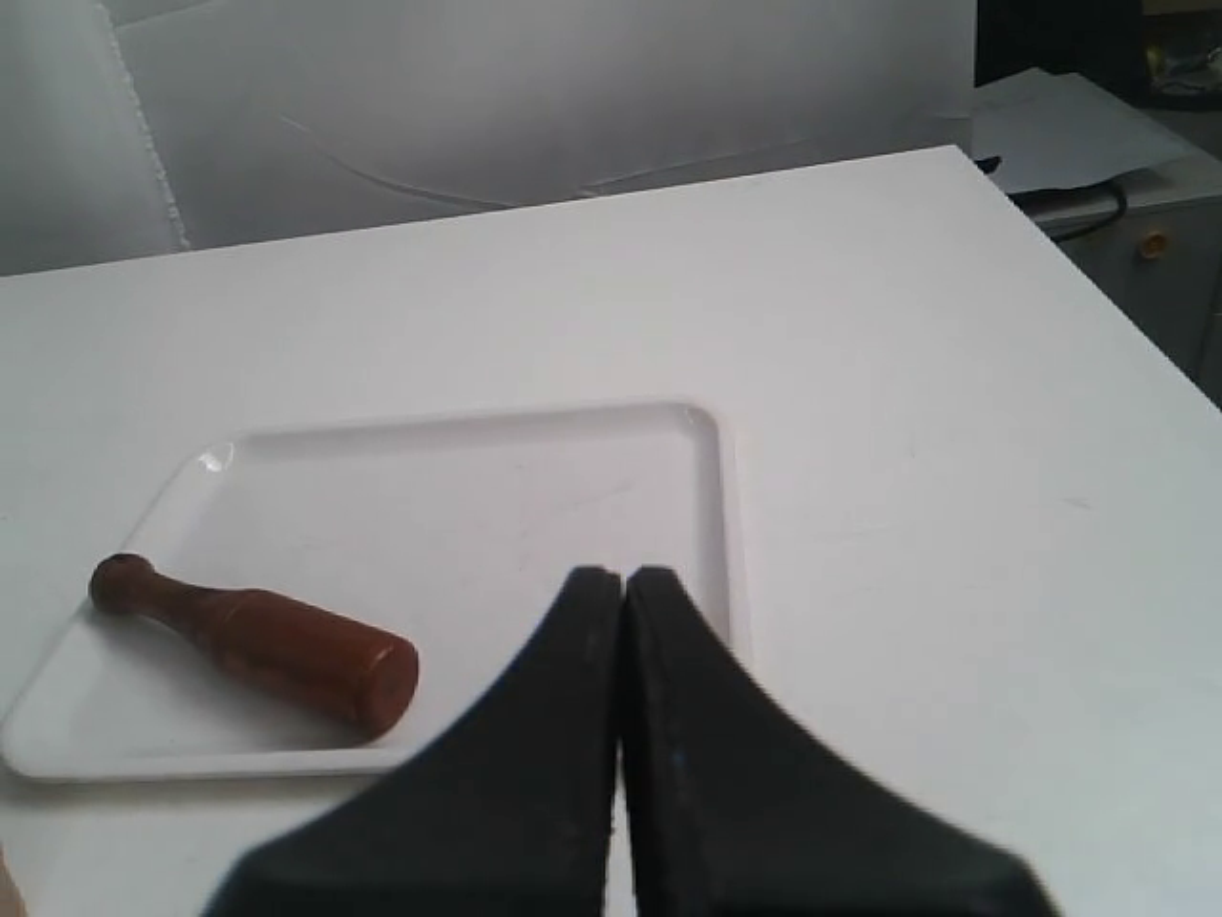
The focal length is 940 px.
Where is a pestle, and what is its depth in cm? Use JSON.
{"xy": [258, 640], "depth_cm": 31.0}
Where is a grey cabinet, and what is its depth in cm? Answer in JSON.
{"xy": [1163, 247], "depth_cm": 70.8}
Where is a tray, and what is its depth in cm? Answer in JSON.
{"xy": [476, 497], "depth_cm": 40.8}
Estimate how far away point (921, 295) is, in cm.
50.3
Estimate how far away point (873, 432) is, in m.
0.410
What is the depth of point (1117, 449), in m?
0.381
